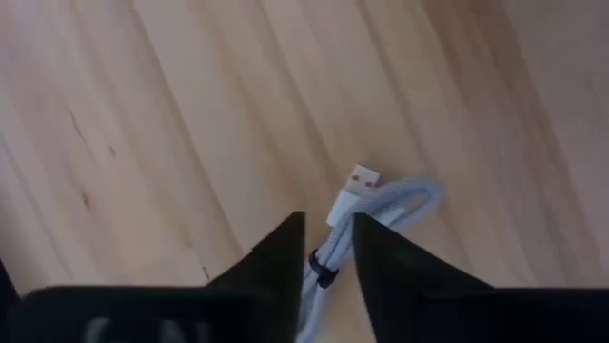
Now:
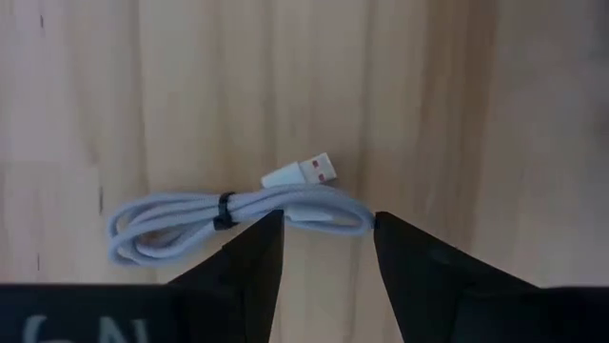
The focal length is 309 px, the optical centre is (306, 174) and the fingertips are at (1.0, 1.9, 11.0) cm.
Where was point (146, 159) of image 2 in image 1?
[228, 224]
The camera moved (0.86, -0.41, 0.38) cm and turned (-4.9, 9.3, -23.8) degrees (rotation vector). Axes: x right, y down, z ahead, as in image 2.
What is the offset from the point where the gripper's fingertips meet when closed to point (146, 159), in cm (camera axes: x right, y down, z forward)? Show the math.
Match in image 1: (228, 224)
Lens distortion: small, but the shift is too small to rely on once the turn is undone
Depth by eye ≈ 13.3 cm
Right of the camera = (x - centre x) * depth / focal length = (146 - 306) * 13.3 / 309 = -6.9 cm
Down from the camera = (y - centre y) * depth / focal length = (159 - 174) * 13.3 / 309 = -0.6 cm
Offset = (right, down, depth) - fingertips = (-6.9, -0.6, 13.3) - (1.0, 1.9, 11.0) = (-7.9, -2.5, 2.3) cm
Between the fingers? no
